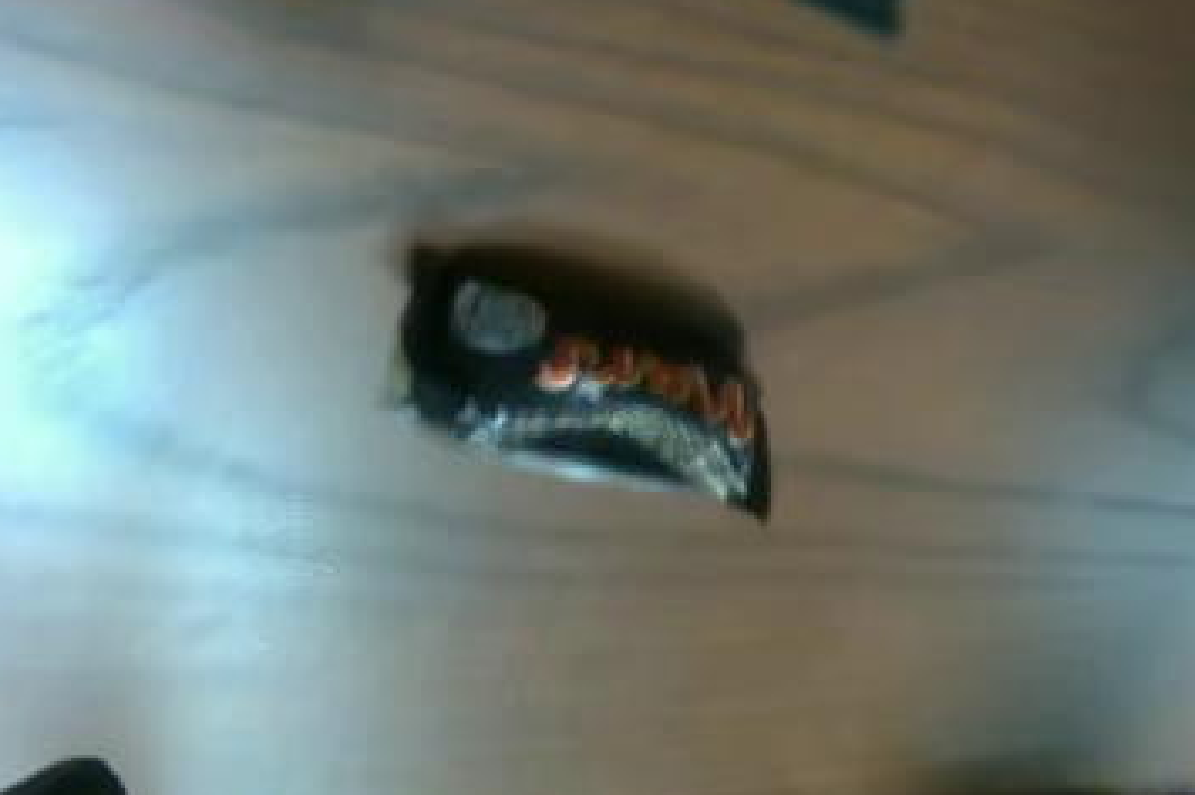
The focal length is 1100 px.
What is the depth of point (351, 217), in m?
0.188
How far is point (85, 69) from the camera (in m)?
0.163
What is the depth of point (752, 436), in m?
0.216
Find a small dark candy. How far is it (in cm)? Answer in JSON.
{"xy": [577, 362], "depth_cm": 19.1}
